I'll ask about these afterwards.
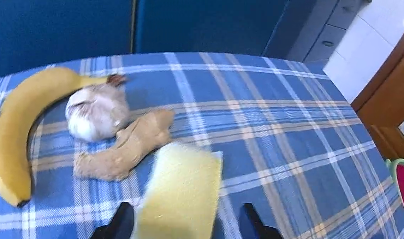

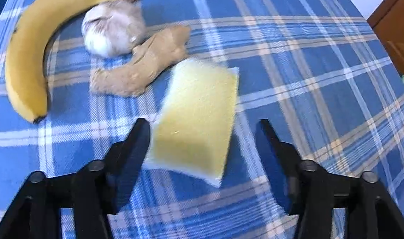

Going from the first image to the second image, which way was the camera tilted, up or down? down
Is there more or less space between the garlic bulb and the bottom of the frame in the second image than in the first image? more
